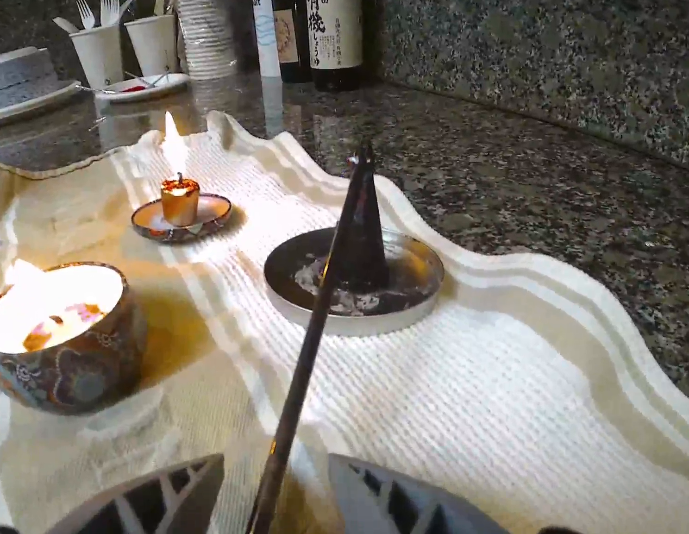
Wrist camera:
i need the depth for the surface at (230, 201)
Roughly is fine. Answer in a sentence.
From where the picture was taken, the surface at (230, 201) is about 0.31m away.

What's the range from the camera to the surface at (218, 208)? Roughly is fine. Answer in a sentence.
The distance from the camera to the surface at (218, 208) is 0.28m.

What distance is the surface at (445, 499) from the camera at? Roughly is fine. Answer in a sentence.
From the look of it, the surface at (445, 499) is 0.09m from the camera.

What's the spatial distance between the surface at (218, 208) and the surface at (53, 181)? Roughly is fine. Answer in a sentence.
Between the surface at (218, 208) and the surface at (53, 181), the distance is 0.21m.

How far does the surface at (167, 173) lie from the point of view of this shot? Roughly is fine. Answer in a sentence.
In camera coordinates, the surface at (167, 173) has a depth of 0.36m.

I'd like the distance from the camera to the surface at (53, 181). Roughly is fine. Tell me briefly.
The surface at (53, 181) appears at a camera distance of 0.37m.

